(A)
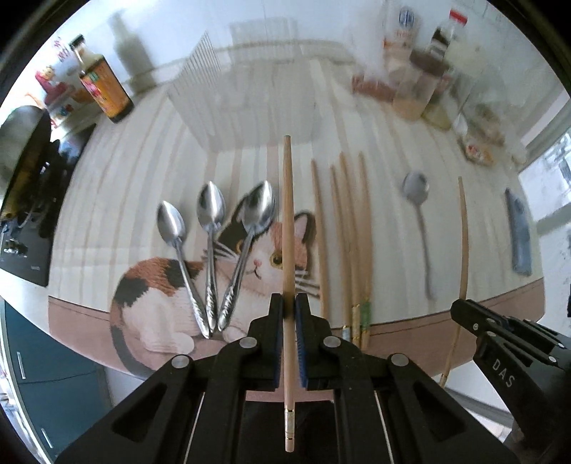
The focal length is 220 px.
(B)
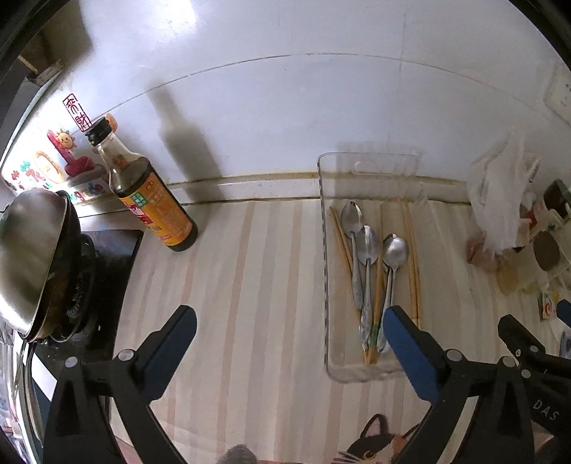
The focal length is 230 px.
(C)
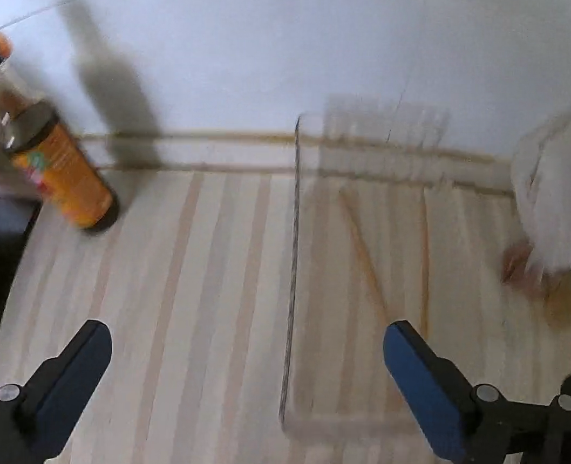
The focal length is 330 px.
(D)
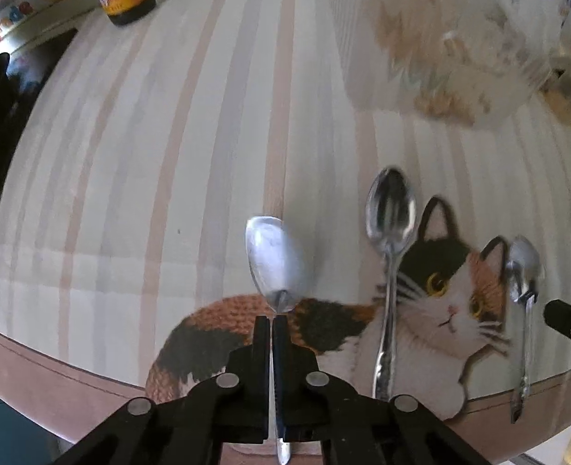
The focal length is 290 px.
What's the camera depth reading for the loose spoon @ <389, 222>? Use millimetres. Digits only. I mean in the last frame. 164
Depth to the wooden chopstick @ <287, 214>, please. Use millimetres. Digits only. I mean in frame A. 135
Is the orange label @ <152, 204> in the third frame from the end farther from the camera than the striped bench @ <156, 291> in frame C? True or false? false
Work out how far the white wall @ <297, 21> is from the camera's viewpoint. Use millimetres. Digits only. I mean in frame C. 217
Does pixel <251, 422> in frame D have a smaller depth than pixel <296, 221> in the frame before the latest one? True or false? true
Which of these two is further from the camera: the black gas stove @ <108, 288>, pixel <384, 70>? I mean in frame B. black gas stove @ <108, 288>
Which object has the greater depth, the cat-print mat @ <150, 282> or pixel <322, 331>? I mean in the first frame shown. cat-print mat @ <150, 282>
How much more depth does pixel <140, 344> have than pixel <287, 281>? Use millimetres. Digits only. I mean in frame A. 75
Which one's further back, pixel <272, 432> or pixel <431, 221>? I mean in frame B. pixel <431, 221>
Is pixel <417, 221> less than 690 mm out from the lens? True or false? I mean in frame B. true
